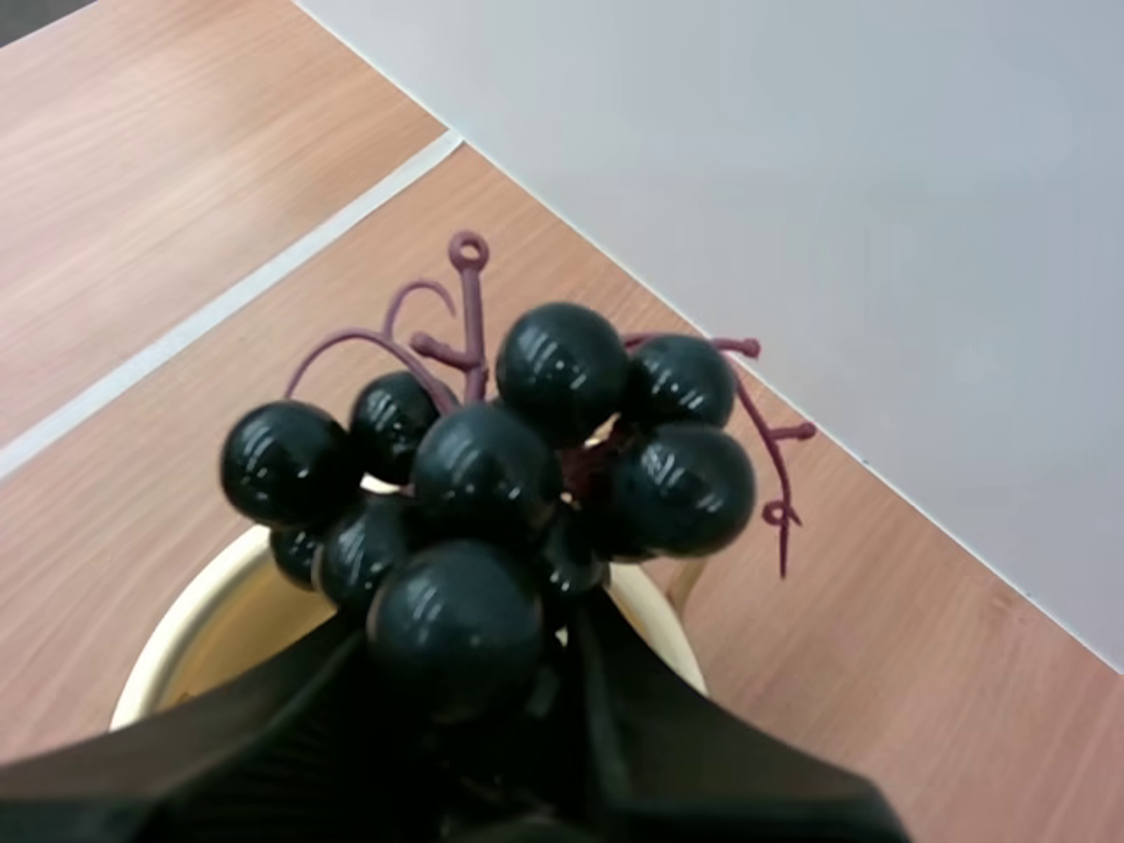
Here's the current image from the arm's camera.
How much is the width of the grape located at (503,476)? about 2.1 centimetres
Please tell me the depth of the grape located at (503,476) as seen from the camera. about 9.5 centimetres
